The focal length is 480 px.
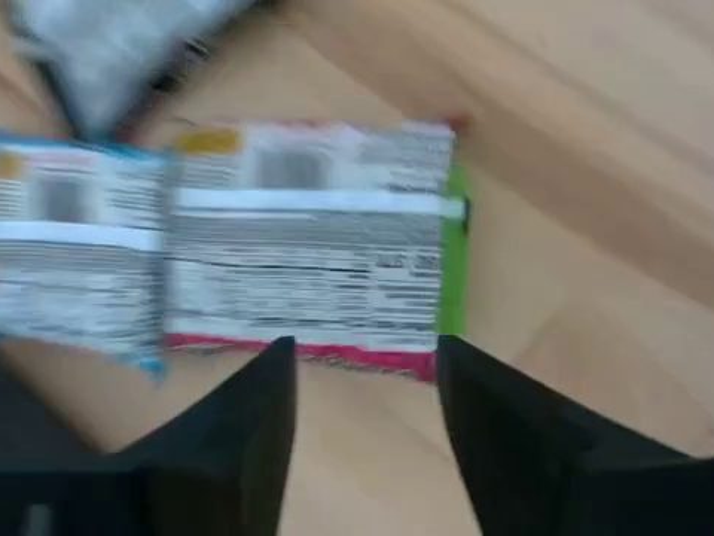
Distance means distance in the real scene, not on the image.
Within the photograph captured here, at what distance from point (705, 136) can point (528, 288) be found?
93 mm

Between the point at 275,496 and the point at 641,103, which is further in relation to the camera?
the point at 641,103

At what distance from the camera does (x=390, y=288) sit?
196mm

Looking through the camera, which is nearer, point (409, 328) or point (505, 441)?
point (505, 441)

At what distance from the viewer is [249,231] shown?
0.665 feet

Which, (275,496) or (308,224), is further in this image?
(308,224)

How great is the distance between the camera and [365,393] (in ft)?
0.77

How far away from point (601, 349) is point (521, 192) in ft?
0.25

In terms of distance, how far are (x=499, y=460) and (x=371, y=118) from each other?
0.591 ft

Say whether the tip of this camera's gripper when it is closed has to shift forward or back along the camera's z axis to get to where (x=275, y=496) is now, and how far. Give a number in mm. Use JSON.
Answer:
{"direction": "back", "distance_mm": 29}

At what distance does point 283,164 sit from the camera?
7.86 inches

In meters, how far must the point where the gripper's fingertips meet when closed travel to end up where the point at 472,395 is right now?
0.03

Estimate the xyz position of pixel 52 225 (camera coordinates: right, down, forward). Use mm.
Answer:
(-146, -20, 222)

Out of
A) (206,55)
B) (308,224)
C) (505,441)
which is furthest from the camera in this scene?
(206,55)

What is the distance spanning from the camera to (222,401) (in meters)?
0.07

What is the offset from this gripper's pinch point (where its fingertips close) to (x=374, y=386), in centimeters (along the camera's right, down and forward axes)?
(0.4, 3.8, 12.3)

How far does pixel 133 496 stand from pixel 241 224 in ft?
0.58

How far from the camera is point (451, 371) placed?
0.10m

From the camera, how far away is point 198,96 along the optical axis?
0.24m

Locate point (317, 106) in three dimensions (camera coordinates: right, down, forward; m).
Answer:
(-0.019, -0.076, 0.228)

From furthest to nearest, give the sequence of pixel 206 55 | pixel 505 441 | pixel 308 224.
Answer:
1. pixel 206 55
2. pixel 308 224
3. pixel 505 441

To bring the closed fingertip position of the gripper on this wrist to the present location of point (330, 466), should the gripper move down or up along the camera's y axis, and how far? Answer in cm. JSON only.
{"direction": "down", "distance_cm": 7.9}

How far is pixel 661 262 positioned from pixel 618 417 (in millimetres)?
69

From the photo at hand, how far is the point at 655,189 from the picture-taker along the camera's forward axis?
0.688ft

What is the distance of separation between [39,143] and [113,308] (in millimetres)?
90

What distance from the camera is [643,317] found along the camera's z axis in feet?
0.69

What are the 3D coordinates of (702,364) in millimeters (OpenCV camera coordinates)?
(143, 40, 208)
